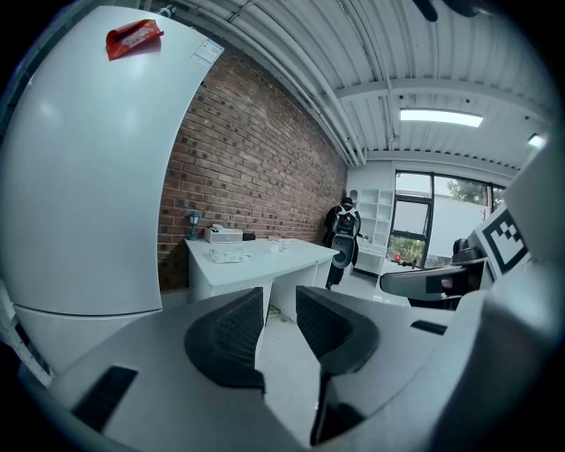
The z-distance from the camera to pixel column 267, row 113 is 1077 mm.
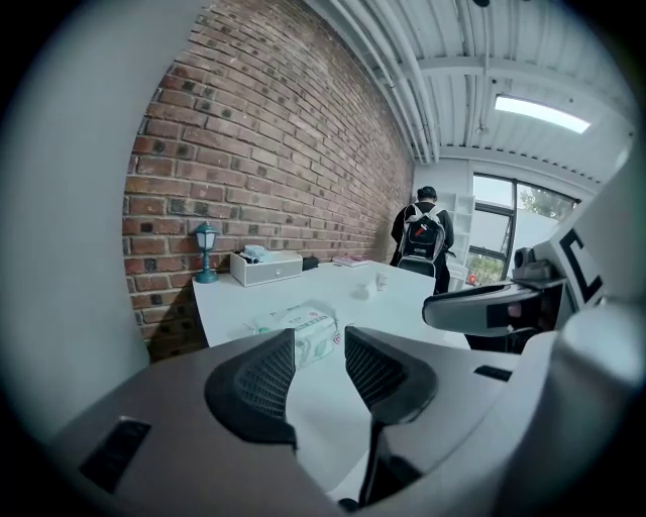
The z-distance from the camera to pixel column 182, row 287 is 396 mm.
